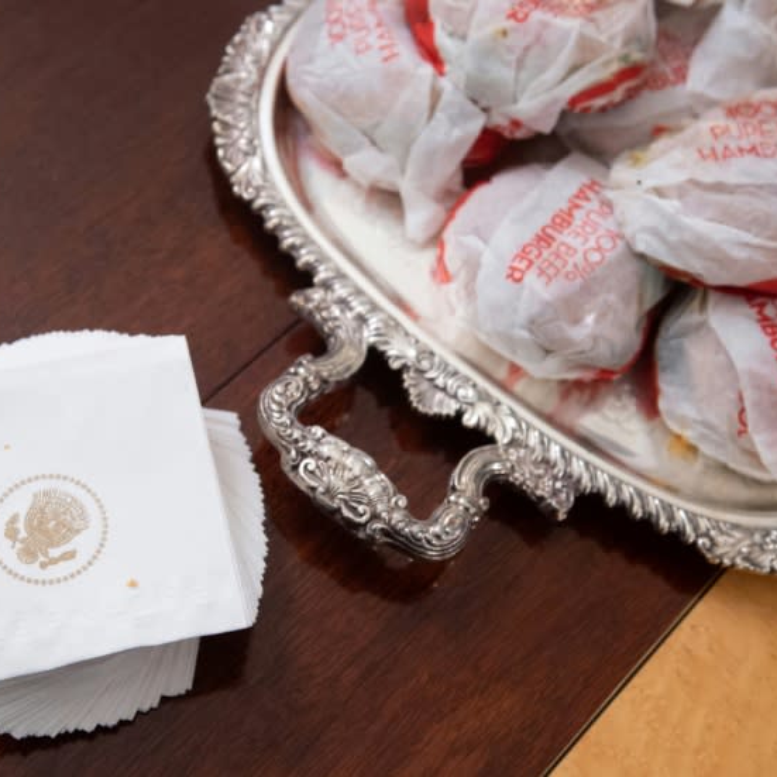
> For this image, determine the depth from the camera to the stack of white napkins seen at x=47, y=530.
about 54.8 cm
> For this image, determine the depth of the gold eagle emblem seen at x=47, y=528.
about 54.8 cm
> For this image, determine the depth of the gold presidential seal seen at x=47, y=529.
about 54.8 cm
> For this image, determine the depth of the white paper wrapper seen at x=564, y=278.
about 58.4 cm
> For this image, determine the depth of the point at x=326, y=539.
about 60.1 cm
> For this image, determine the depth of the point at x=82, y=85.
about 68.3 cm
